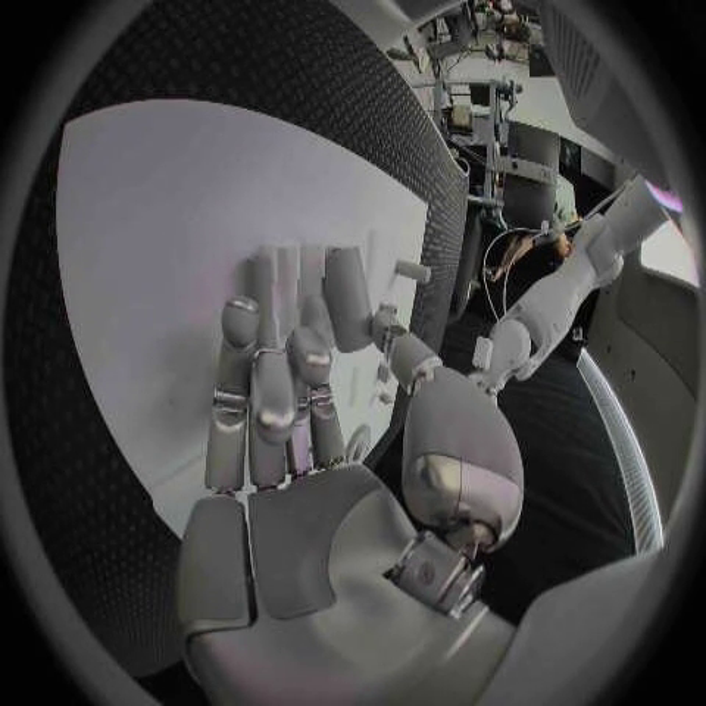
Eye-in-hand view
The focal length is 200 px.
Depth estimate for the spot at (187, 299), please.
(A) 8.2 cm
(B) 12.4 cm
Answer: A
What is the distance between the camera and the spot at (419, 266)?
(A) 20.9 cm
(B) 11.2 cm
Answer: A
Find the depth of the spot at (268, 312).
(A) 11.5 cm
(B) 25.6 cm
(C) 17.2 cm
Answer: A
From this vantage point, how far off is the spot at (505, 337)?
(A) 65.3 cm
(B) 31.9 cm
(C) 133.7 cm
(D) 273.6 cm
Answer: B
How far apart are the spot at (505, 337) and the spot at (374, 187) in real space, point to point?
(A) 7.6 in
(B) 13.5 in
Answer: B
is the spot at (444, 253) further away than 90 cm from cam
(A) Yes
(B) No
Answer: B
